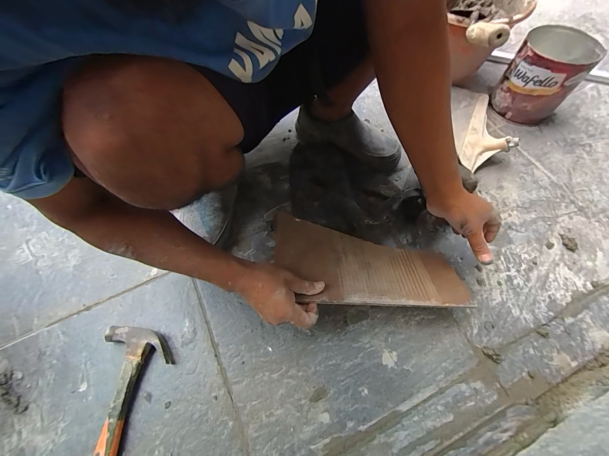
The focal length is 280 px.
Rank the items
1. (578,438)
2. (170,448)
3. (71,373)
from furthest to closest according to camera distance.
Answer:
1. (71,373)
2. (170,448)
3. (578,438)

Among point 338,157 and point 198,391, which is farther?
point 338,157

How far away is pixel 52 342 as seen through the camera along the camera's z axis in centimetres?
50.3

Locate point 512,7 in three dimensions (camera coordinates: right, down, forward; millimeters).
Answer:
(516, -547, 693)

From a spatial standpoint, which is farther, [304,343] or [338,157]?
[338,157]

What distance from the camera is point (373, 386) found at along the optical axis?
1.505ft

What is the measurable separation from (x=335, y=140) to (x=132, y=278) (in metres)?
0.522

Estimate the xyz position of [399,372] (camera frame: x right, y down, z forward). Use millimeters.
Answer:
(159, 242, 465)

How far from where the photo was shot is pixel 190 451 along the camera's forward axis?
1.408ft

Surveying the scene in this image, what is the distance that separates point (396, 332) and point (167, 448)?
41.1 centimetres

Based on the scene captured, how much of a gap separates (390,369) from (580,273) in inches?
16.36

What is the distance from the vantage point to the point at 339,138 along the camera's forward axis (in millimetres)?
641

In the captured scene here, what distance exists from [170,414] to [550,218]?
81.1 centimetres

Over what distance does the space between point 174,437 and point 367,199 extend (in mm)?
545

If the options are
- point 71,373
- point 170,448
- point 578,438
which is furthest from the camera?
point 71,373

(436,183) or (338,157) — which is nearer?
(436,183)

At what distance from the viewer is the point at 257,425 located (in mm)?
440

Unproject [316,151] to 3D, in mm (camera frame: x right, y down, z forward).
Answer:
(28, -184, 667)

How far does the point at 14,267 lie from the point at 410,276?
2.565 feet

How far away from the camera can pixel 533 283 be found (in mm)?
526

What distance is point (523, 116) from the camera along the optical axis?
691mm

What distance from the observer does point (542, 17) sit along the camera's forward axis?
974 mm

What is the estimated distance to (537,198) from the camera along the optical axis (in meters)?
0.611
